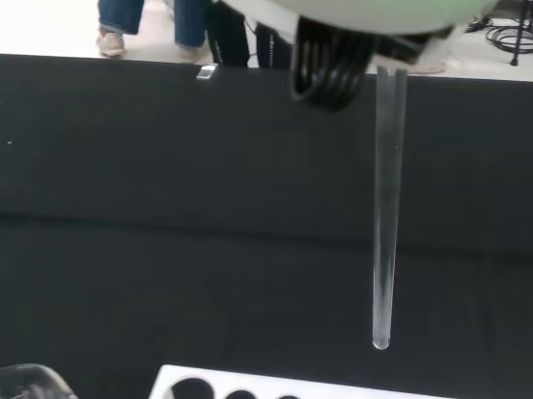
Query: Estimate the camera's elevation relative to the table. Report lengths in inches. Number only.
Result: 16
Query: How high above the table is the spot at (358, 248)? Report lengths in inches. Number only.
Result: 0
